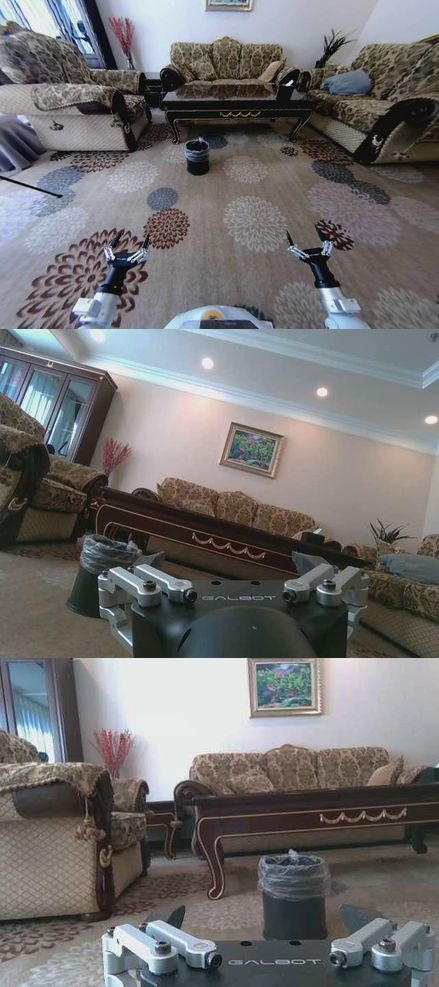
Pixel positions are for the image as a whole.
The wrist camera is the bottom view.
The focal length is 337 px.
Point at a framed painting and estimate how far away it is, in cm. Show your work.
Pixel: (284, 685)
Edges: (249, 686), (320, 684)
Apparent span = √((320 − 249)² + (686 − 684)²) = 71 px
Physical span ≈ 77.8 cm
Distance = focal length × physical span ÷ apparent span = 337 × 77.8 ÷ 71 = 369.3 cm
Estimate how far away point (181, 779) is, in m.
3.549
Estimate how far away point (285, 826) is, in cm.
164.7
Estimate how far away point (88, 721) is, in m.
3.465
